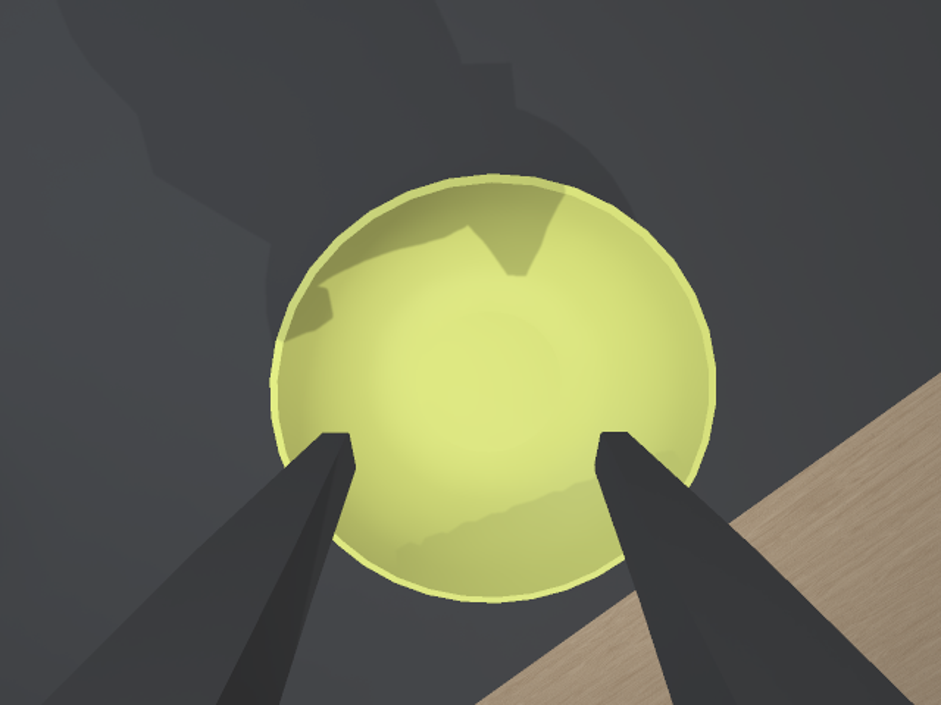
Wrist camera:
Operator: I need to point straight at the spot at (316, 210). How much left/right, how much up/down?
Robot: The sideways and vertical offset from the gripper's axis to the spot at (316, 210) is 7.7 cm to the left and 5.7 cm up.
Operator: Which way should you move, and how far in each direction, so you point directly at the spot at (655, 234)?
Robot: To aim the arm at the spot at (655, 234), jog it 8.9 cm to the right and 4.6 cm up.
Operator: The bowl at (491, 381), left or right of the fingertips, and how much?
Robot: Laterally, the bowl lies away from the gripper tips by 0.9 cm to the right.
